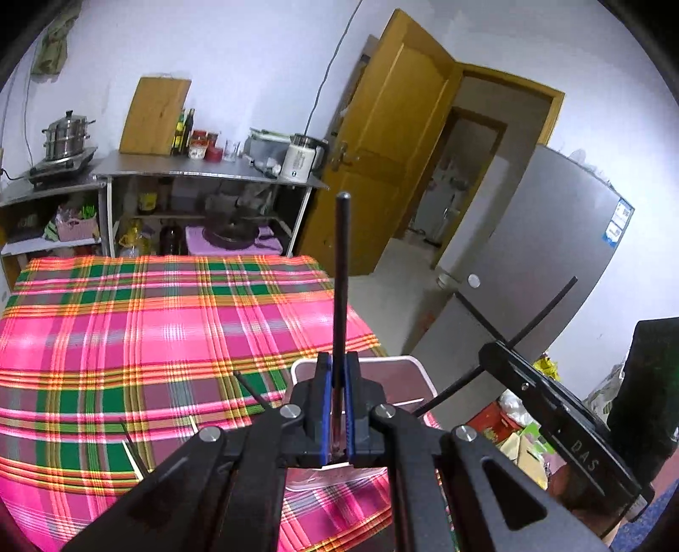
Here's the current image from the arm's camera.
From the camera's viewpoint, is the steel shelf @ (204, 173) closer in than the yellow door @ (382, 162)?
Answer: yes
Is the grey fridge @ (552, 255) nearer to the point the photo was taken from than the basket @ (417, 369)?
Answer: no
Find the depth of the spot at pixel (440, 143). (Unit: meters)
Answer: about 2.749 m
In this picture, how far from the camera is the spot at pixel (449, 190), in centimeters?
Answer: about 343.8 cm
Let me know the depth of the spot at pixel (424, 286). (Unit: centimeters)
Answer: about 252.6 cm
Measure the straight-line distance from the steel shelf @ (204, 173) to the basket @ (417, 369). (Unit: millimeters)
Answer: about 1108 mm
